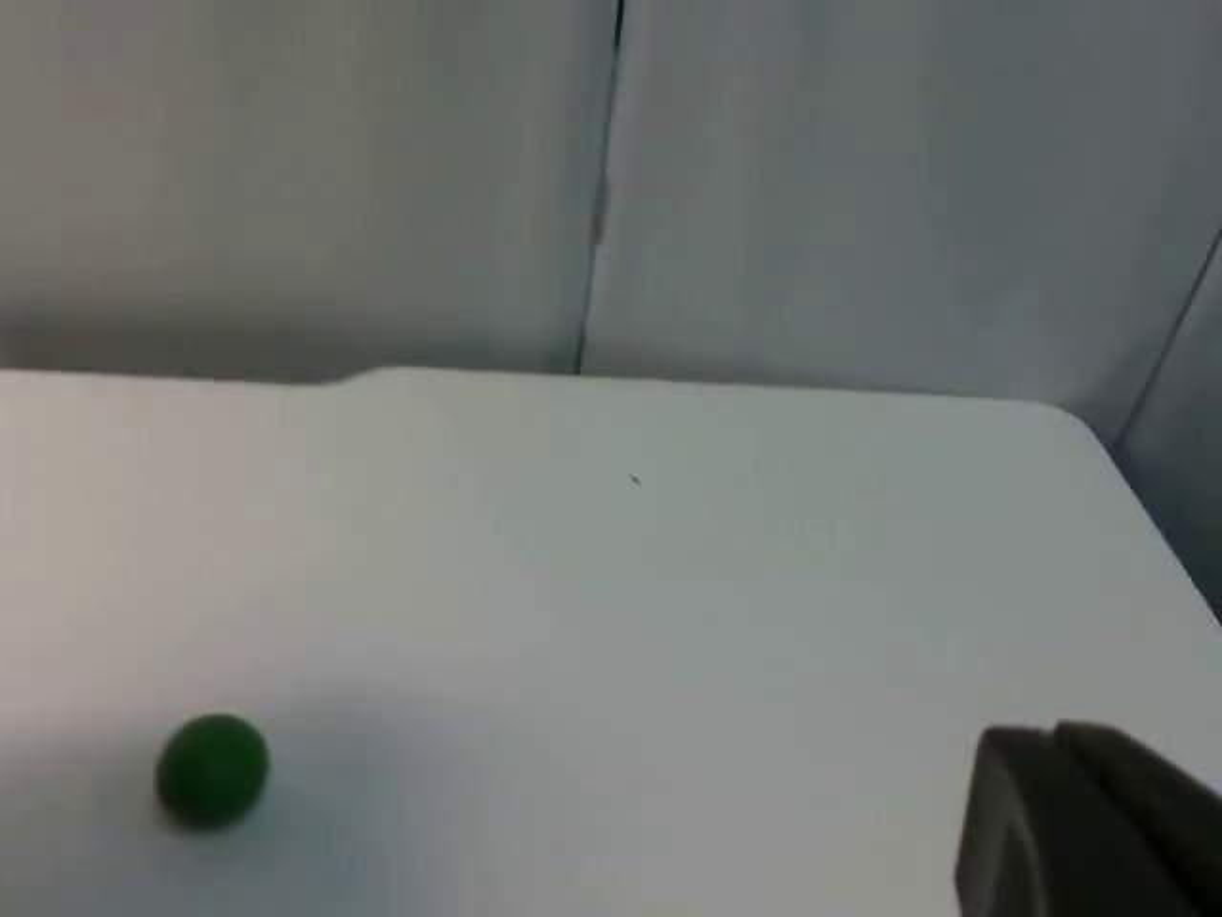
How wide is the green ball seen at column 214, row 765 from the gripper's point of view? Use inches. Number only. 1.7
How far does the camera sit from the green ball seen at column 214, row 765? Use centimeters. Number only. 46.0
